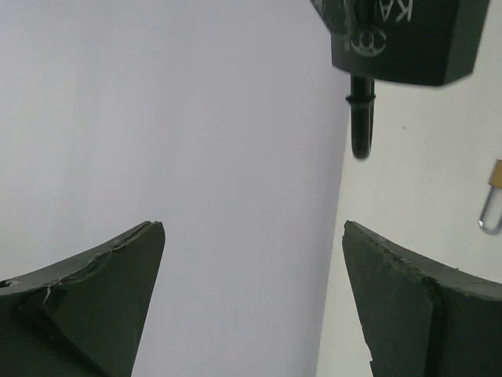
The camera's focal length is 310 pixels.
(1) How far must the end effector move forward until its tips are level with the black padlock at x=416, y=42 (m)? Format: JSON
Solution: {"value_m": 0.019}
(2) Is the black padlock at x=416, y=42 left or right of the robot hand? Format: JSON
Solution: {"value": "right"}
